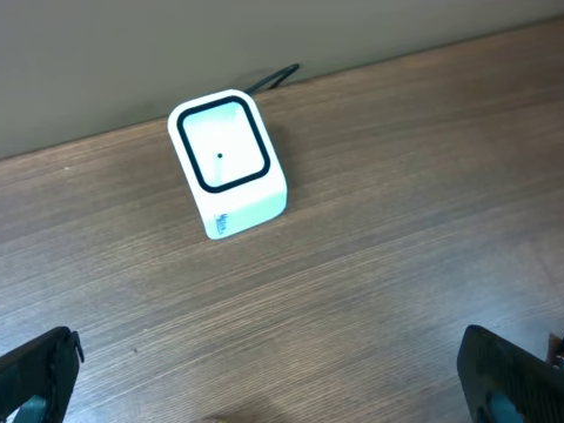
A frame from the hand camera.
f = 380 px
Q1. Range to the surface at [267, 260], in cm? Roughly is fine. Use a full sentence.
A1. From the viewpoint of this photo, the surface at [267, 260] is 40 centimeters away.

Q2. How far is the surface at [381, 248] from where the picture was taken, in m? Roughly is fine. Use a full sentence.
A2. Looking through the camera, the surface at [381, 248] is about 0.42 meters away.

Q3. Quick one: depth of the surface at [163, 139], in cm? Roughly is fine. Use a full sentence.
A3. The surface at [163, 139] has a depth from the camera of 45 centimeters.

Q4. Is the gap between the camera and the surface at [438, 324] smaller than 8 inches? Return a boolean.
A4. False

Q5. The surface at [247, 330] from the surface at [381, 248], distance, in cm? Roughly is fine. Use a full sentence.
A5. The Euclidean distance from the surface at [247, 330] to the surface at [381, 248] measures 17 centimeters.

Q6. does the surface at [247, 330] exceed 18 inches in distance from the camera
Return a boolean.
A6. False

